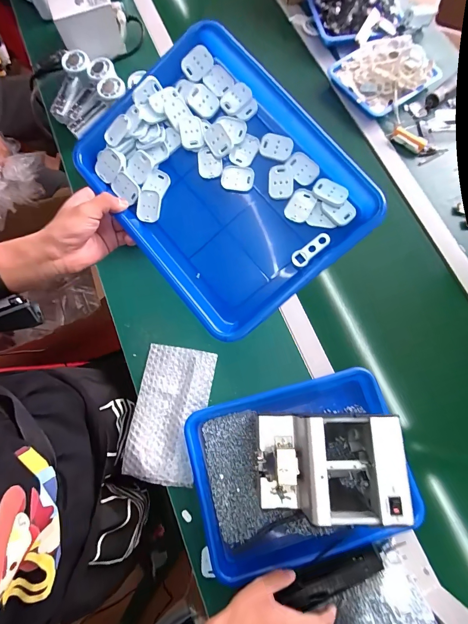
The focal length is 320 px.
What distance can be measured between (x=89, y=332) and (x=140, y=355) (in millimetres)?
366

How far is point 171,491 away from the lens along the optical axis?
1.737 ft

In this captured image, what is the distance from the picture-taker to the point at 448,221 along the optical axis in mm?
671

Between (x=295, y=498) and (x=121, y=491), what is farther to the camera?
(x=121, y=491)

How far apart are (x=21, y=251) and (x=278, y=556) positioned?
1.802ft

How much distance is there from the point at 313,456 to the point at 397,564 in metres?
0.253

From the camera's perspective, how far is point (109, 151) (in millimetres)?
414

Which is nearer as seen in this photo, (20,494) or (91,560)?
(20,494)

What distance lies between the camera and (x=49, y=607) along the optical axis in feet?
1.271

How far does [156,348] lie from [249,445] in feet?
0.774

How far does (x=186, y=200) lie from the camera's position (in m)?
0.419

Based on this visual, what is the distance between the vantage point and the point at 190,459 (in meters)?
0.534

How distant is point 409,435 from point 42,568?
3.256 feet

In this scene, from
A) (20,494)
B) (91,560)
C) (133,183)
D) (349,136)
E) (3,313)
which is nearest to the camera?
(20,494)

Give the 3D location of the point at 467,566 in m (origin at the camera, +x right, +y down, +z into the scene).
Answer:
(0.571, 0.623, 0.787)

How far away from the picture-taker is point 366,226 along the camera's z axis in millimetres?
360

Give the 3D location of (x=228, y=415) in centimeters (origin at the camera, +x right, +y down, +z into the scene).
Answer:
(-0.9, 17.8, 55.1)

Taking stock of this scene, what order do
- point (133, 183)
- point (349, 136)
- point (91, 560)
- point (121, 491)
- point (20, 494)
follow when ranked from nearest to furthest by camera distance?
point (20, 494)
point (133, 183)
point (91, 560)
point (121, 491)
point (349, 136)

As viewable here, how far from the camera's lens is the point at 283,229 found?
39.3 cm

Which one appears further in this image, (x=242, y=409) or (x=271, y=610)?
(x=242, y=409)

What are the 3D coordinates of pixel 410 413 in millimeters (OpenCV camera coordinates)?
(552, 320, 1010)

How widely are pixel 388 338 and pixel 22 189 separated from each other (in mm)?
1149

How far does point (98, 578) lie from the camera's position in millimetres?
488
